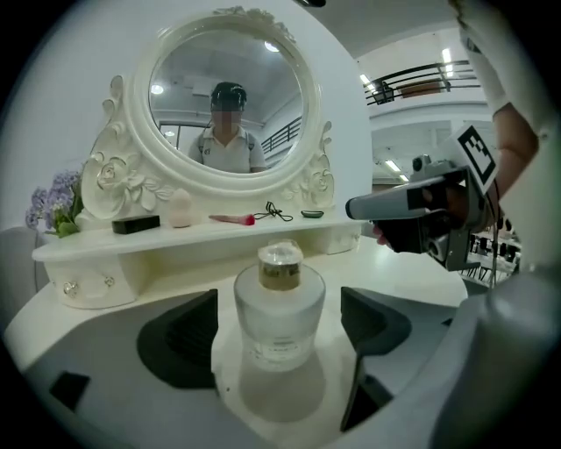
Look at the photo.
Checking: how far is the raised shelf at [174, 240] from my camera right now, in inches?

It's roughly 5.1 in from the lens.

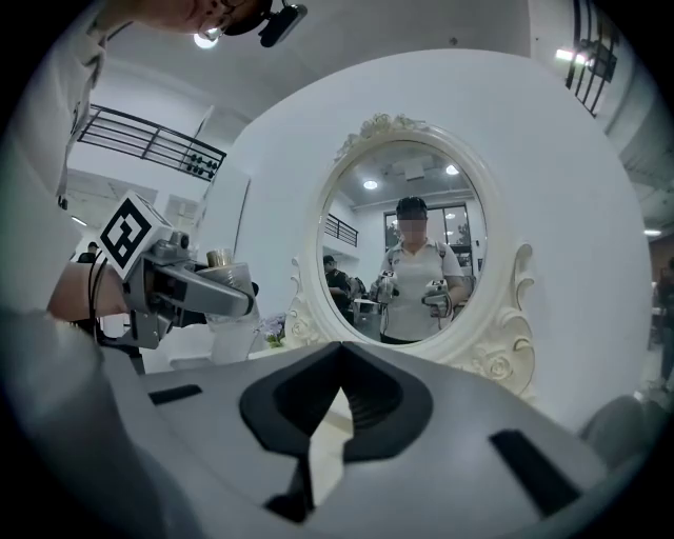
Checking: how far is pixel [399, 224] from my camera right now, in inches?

It's roughly 15.3 in from the lens.

